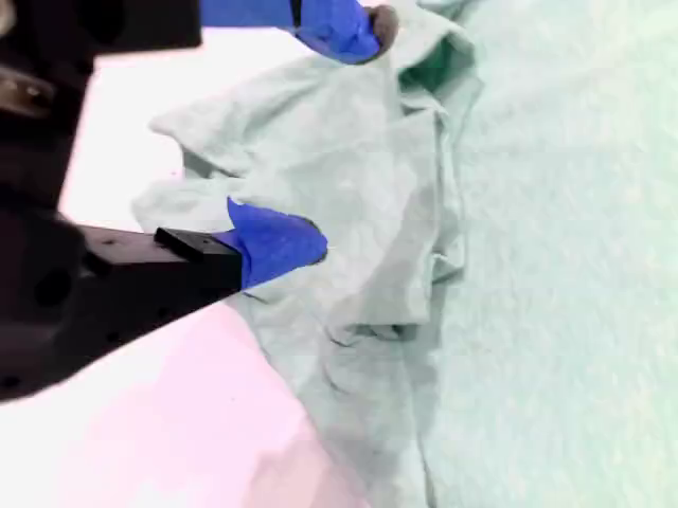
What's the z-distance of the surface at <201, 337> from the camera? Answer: 9.4 inches
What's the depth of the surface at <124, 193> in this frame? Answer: 14.1 inches
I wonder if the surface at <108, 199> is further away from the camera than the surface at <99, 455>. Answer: Yes
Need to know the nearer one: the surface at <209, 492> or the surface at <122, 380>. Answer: The surface at <209, 492>
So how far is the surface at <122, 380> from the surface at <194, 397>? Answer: 2.7 inches
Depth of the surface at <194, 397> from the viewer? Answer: 8.8 inches
